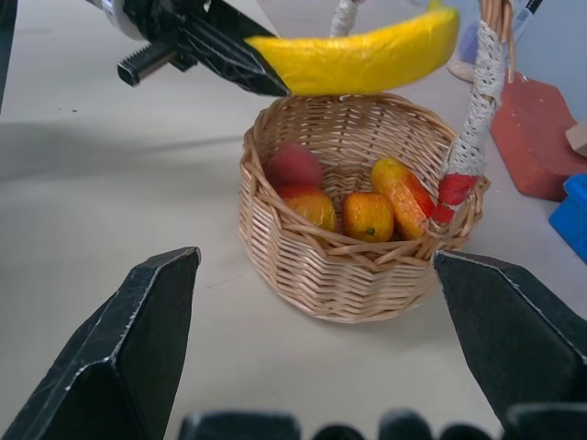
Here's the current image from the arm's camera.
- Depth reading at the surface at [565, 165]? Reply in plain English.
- Roughly 43.0cm from the viewpoint.
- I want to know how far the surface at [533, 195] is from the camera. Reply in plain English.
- It's 44.3cm away.
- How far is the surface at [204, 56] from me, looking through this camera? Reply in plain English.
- It's about 19.6cm away.
